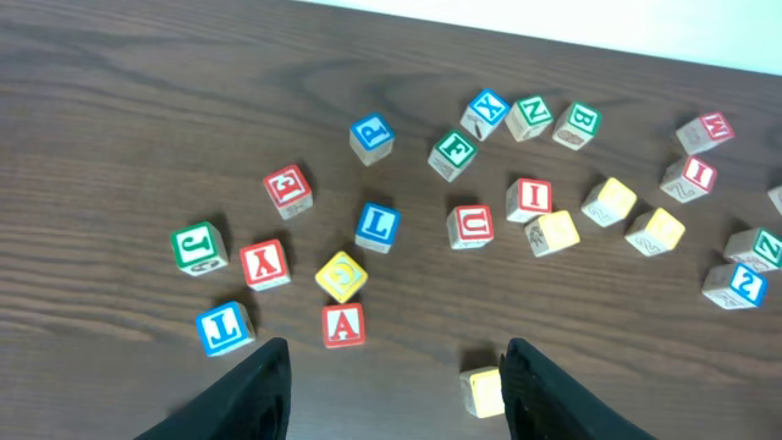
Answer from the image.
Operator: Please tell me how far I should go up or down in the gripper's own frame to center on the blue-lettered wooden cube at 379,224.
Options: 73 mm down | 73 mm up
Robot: 73 mm down
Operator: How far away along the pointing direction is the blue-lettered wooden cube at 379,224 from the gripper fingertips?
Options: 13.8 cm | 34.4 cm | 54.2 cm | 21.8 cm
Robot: 21.8 cm
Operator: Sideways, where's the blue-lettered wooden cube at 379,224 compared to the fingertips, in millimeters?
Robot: 12 mm left.
